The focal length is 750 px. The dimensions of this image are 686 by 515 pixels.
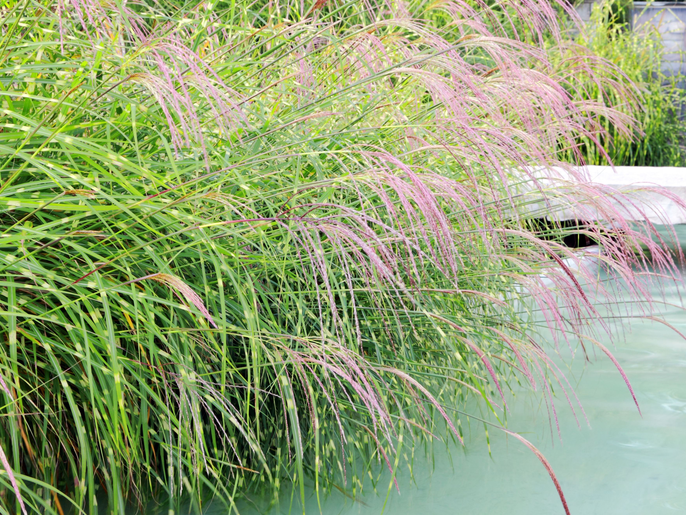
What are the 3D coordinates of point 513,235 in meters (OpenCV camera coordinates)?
(0.46, -0.06, 2.06)

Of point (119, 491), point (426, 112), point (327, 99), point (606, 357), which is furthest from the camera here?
point (606, 357)

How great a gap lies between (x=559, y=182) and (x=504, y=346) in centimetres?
51

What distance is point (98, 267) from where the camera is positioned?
121 centimetres

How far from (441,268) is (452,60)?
441 mm

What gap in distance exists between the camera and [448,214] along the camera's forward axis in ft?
5.60

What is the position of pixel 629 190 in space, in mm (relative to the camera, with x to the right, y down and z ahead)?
(730, -171, 1940)

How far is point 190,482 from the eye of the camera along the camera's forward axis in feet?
5.45

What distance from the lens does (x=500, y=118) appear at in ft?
5.91

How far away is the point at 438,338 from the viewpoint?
1.78 m

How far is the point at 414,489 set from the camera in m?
1.81

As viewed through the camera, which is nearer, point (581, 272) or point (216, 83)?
point (216, 83)

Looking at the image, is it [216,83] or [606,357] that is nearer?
[216,83]

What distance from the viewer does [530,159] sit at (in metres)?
1.89

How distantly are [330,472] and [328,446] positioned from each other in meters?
0.11

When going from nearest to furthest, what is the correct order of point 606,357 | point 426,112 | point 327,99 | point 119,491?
1. point 119,491
2. point 327,99
3. point 426,112
4. point 606,357

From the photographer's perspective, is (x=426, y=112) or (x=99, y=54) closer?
(x=99, y=54)

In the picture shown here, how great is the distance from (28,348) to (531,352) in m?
1.06

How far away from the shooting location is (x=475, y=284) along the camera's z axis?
1.89 meters

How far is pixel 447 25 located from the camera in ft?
6.72

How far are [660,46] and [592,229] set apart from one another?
16.5 ft

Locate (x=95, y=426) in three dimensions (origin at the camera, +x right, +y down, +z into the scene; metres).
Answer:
(-0.46, 0.31, 1.38)

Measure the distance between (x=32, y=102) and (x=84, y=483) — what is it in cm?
76
